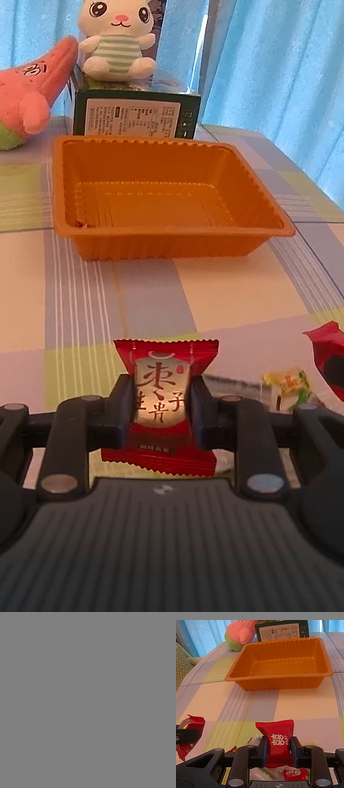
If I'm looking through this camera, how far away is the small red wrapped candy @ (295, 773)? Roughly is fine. 21 cm.
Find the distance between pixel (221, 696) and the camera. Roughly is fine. 44 cm.
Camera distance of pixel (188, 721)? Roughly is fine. 18 cm.
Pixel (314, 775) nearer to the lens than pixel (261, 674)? Yes.
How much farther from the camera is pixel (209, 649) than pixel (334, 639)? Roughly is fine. 73 cm.
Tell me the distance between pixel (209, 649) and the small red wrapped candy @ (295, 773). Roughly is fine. 136 cm.
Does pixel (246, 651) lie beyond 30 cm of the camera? Yes.
